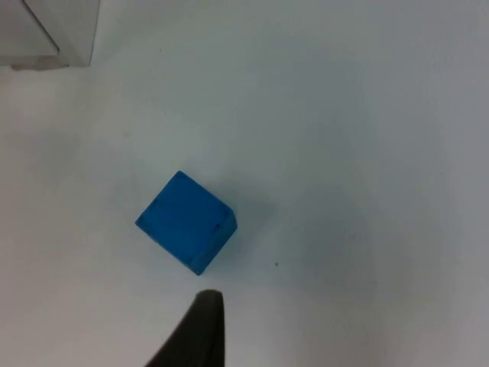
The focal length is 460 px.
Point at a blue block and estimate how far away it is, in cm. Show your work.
Pixel: (186, 218)
Edge pixels: (166, 249), (211, 194)
Span in the image = √((211 - 166)² + (249 - 194)²) = 71 px
Actual span ≈ 4.9 cm
Depth = focal length × actual span / span in the image = 460 × 4.9 / 71 = 31.7 cm
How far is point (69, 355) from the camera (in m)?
0.351
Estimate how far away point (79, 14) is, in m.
0.406
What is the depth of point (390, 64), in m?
0.412
